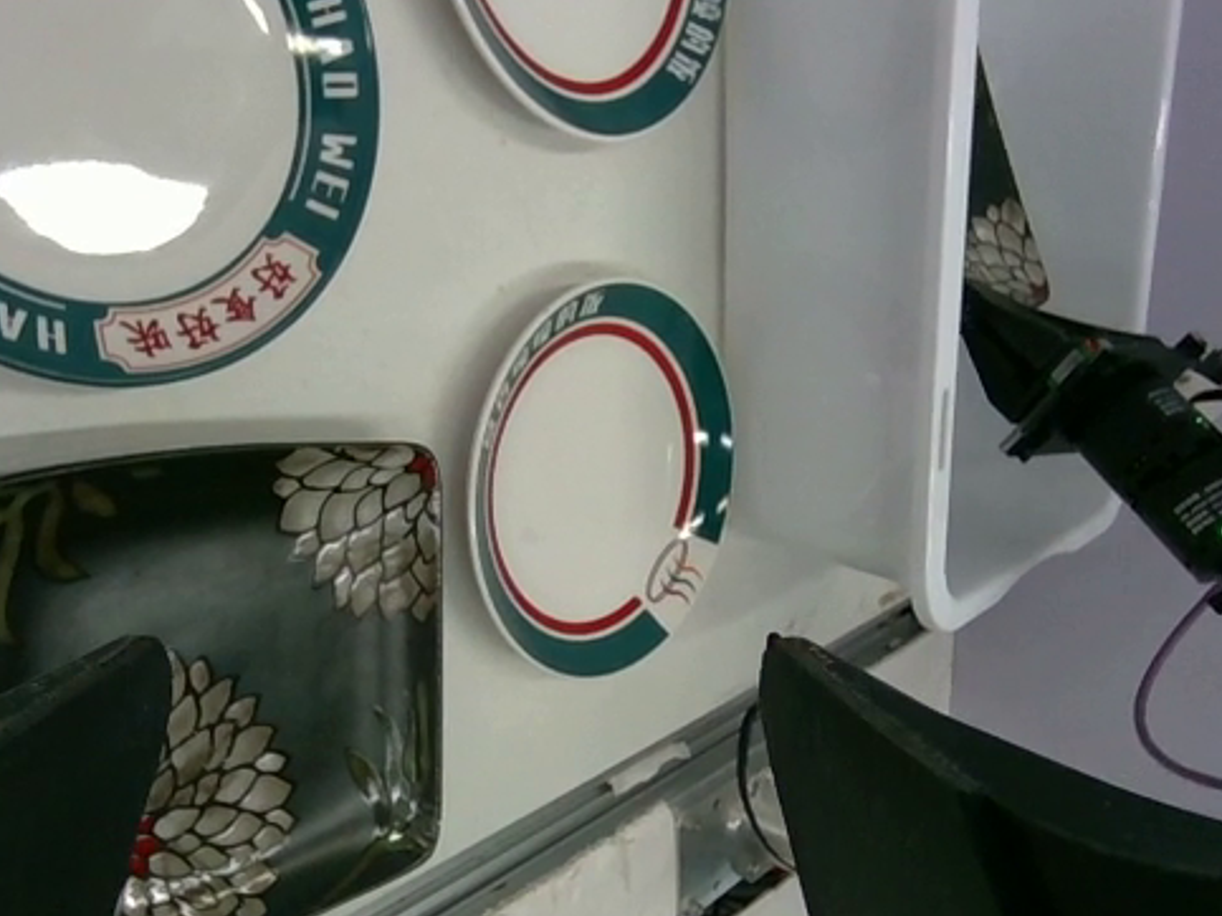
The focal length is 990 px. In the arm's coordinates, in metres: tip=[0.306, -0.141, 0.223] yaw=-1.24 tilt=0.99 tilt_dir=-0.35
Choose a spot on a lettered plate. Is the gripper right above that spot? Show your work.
Lettered plate: at (598, 21)
Where the gripper would land: (12, 516)
Error right in the picture ≈ 0.279 m
Error up in the picture ≈ 0.201 m
Picture right, in the arm's axes = (cos(yaw), sin(yaw)) = (cos(-1.24), sin(-1.24)) = (0.325, -0.946)
Picture up, in the arm's axes = (-sin(yaw), cos(yaw)) = (0.946, 0.325)
Move = error right × picture right + error up × picture up = 0.279 × (0.325, -0.946) + 0.201 × (0.946, 0.325) = (0.281, -0.199) m
Goal = tip + move = (0.306, -0.141) + (0.281, -0.199) = (0.587, -0.340) m
Length of the move = √(0.281² + (-0.199)²) = 0.344 m
Lined up (within 0.02 m)? 0.344 ≥ 0.02, so no
